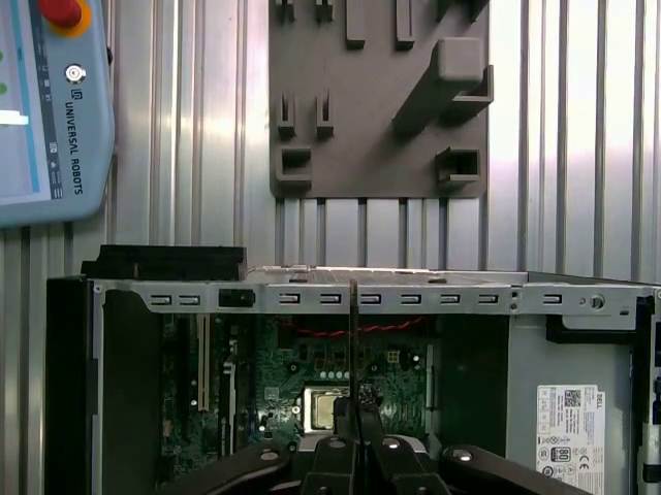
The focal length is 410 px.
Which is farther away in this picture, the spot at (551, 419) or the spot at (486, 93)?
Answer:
the spot at (486, 93)
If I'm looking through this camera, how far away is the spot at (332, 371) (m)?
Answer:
0.373 m
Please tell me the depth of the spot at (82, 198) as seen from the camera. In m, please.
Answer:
0.347 m
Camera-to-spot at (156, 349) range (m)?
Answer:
0.356 m
